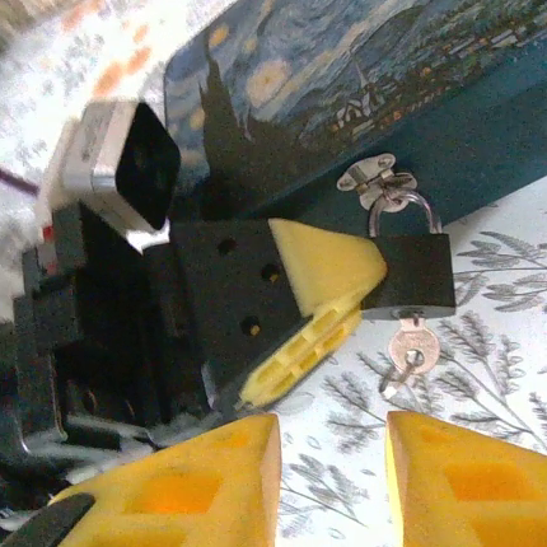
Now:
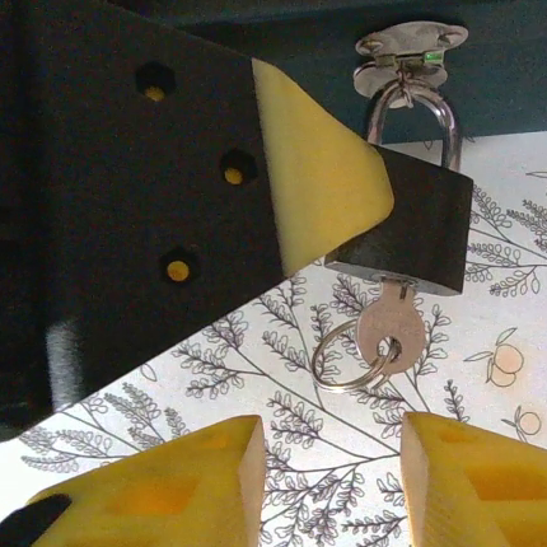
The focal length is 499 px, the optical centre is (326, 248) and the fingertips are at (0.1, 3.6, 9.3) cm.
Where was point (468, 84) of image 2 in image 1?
[435, 177]
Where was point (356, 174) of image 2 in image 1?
[350, 256]
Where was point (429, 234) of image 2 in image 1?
[419, 276]
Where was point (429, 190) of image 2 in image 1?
[413, 250]
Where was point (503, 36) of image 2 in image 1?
[420, 145]
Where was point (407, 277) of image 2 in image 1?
[414, 307]
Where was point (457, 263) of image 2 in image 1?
[445, 289]
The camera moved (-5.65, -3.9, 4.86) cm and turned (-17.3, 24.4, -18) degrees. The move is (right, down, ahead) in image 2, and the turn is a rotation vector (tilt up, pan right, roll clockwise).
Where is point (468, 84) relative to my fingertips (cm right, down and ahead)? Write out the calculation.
Same point in image 1: (435, 177)
Lens distortion: small
Without the rotation = (435, 177) rotated by (17.3, -24.4, 18) degrees = (265, 20)
Shift in x = 265 - 468 = -203 px
Pixels from centre = 265 - 326 = -61 px
Depth = (focal length × move right - pixels from centre × move ahead) / shift = (499 × (-5.65) - (-61) × 4.86) / (-203) = (-2819.35 - (-296.46)) / (-203) = -2522.89 / (-203) = 12.4 cm
Right of the camera = (x - centre x) × depth / focal length = (468 - 326) × 12.4 / 499 = 3.5 cm
Down from the camera = (y - centre y) × depth / focal length = (84 - 248) × 12.4 / 499 = -4.1 cm
Offset = (right, down, depth) - fingertips = (3.5, -4.1, 12.4) - (0.1, 3.6, 9.3) = (3.4, -7.7, 3.1) cm
Between the fingers? no
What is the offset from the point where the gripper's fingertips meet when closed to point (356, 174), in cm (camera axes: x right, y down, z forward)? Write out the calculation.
Same point in image 1: (350, 256)
Lens distortion: small
Without the rotation = (350, 256) rotated by (17.3, -24.4, 18) degrees = (148, 68)
Shift in x = 148 - 356 = -208 px
Pixels from centre = 148 - 326 = -178 px
Depth = (focal length × move right - pixels from centre × move ahead) / shift = (499 × (-5.65) - (-178) × 4.86) / (-208) = (-2819.35 - (-865.08)) / (-208) = -1954.27 / (-208) = 9.4 cm
Right of the camera = (x - centre x) × depth / focal length = (356 - 326) × 9.4 / 499 = 0.6 cm
Down from the camera = (y - centre y) × depth / focal length = (174 - 248) × 9.4 / 499 = -1.4 cm
Offset = (right, down, depth) - fingertips = (0.6, -1.4, 9.4) - (0.1, 3.6, 9.3) = (0.5, -5.0, 0.1) cm
Between the fingers? no
